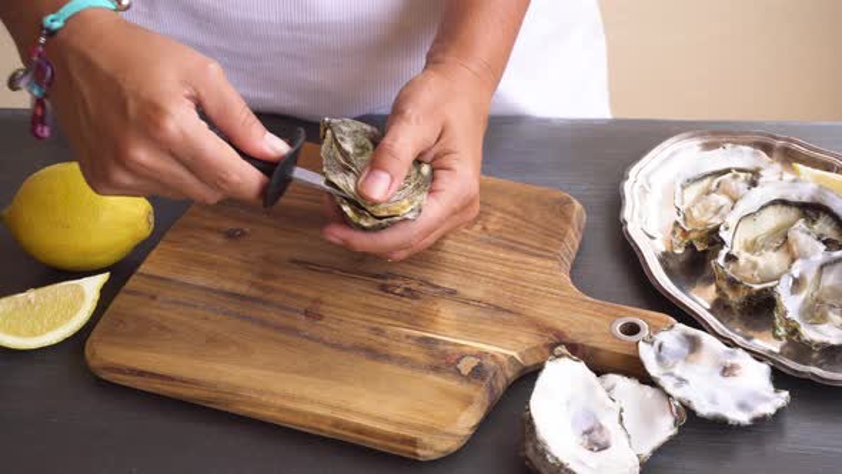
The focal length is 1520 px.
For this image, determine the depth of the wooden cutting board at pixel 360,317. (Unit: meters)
Maybe 0.973 m.
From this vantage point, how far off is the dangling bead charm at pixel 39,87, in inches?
That's 39.0 in.
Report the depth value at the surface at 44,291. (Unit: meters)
Around 0.993 m.
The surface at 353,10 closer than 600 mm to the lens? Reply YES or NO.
NO
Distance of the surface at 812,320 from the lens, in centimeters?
93.4 cm or so.
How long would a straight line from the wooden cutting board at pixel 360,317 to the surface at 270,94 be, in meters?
approx 0.251 m
